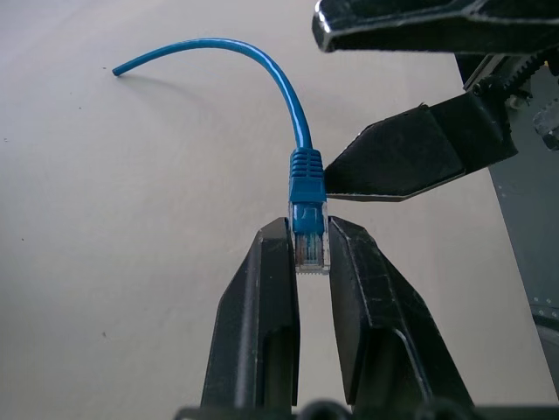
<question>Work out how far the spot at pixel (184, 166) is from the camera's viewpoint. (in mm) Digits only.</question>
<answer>198</answer>
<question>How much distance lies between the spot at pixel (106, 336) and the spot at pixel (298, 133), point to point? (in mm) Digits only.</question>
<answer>113</answer>
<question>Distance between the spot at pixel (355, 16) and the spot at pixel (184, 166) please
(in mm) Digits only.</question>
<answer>152</answer>
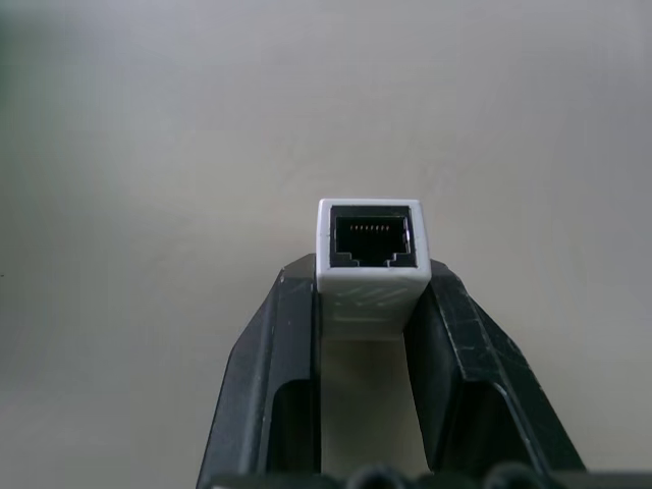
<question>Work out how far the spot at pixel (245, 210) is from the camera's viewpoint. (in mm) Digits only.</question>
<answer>117</answer>
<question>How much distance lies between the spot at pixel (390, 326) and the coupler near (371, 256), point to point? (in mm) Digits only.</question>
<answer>16</answer>
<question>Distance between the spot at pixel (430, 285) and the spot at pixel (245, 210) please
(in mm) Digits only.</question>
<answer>62</answer>
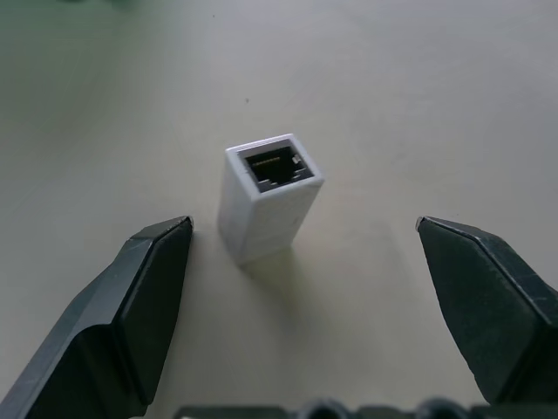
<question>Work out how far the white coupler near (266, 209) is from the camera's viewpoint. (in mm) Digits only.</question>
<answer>84</answer>
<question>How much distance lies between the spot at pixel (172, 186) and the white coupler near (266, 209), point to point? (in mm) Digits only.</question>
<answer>45</answer>
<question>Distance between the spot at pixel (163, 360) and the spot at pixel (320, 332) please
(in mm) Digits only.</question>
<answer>44</answer>
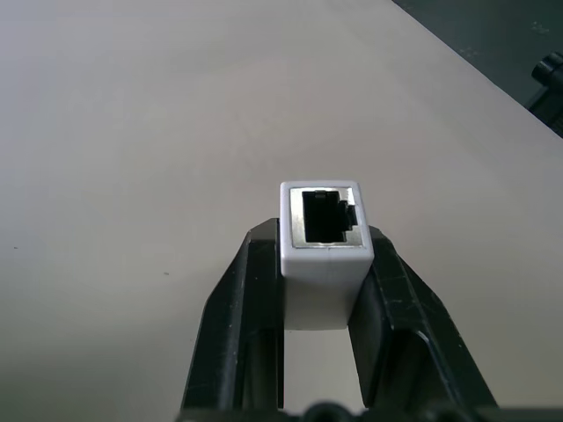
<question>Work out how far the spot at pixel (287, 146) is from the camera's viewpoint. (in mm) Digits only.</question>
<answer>160</answer>
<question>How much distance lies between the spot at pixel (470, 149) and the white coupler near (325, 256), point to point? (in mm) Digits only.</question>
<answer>124</answer>
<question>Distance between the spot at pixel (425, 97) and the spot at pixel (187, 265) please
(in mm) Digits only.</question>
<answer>145</answer>
